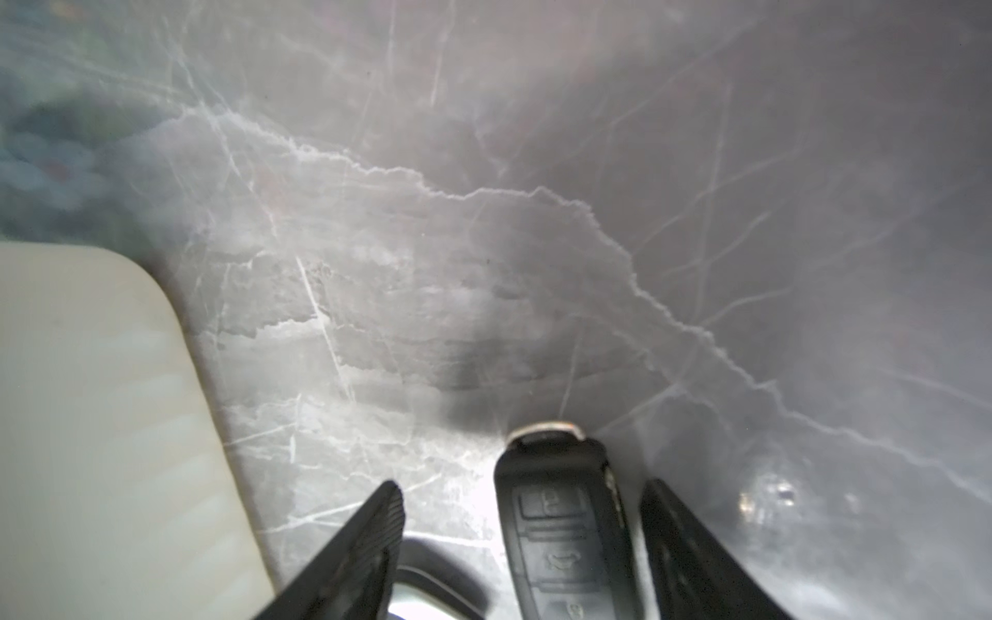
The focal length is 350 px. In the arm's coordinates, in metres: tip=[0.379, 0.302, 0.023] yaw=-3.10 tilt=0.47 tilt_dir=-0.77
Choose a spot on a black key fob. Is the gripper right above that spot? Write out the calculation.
Black key fob: at (566, 537)
Going straight down, the gripper lands at: (509, 501)
Gap right in the image ≈ 0.016 m
Gap up in the image ≈ -0.001 m
Image right, in the arm's axes = (cos(yaw), sin(yaw)) = (cos(-3.10), sin(-3.10)) = (-0.999, -0.042)
Image up, in the arm's axes = (-sin(yaw), cos(yaw)) = (0.042, -0.999)
Move = gap right × image right + gap up × image up = 0.016 × (-0.999, -0.042) + (-0.001) × (0.042, -0.999) = (-0.016, 0.000) m
Goal = tip + move = (0.379, 0.302) + (-0.016, 0.000) = (0.363, 0.302) m
Length of the move = √((-0.016)² + 0.000²) = 0.016 m
Lined up (within 0.02 m)? 0.016 < 0.02, so yes
